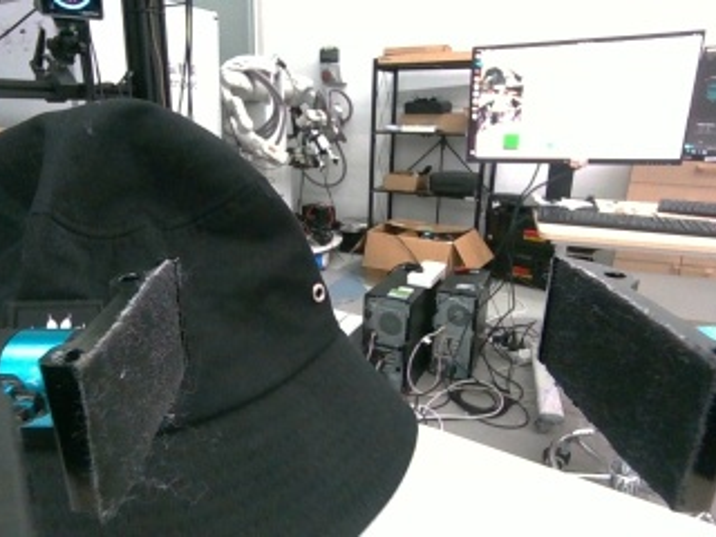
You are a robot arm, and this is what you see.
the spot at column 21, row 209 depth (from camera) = 0.20 metres.
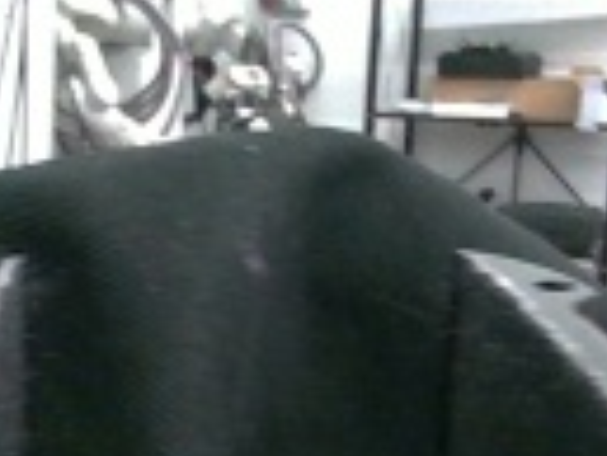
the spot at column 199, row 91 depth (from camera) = 3.22 metres.
